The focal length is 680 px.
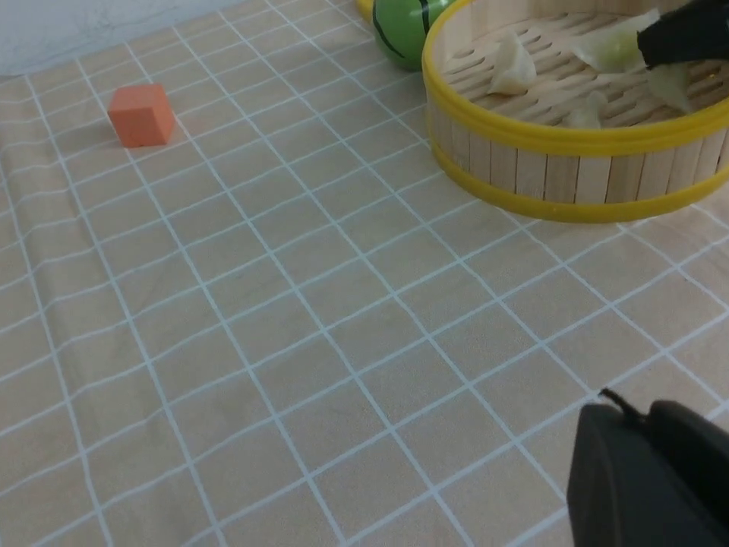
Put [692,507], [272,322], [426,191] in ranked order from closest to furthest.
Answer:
[692,507]
[272,322]
[426,191]

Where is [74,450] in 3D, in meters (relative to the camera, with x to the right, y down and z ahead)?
(-0.152, 0.093, 0.361)

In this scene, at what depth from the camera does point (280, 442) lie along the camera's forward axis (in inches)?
13.72

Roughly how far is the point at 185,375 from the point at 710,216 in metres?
0.32

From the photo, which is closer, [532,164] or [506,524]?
[506,524]

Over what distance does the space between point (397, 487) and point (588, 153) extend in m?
0.22

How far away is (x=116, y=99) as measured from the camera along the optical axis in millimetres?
535

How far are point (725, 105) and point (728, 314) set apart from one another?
4.61 inches

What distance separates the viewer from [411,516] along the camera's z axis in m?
0.31

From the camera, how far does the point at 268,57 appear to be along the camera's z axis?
61.9 cm

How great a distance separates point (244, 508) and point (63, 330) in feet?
0.57

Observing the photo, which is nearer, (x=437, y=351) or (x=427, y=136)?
(x=437, y=351)

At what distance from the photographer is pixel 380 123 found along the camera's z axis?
0.53 metres

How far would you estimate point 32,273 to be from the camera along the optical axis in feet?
1.51

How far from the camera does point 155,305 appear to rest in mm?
426

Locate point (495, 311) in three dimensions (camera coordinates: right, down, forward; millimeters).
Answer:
(74, 22, 388)

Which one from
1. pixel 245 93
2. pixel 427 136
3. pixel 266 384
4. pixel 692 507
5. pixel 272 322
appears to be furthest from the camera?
pixel 245 93

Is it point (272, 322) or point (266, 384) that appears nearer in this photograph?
point (266, 384)

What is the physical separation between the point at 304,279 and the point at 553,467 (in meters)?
0.18

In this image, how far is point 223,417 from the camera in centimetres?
36.4

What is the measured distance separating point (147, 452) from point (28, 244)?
0.688 feet

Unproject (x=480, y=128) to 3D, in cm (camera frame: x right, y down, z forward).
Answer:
(6.9, -8.7, 41.3)

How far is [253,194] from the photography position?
489 mm
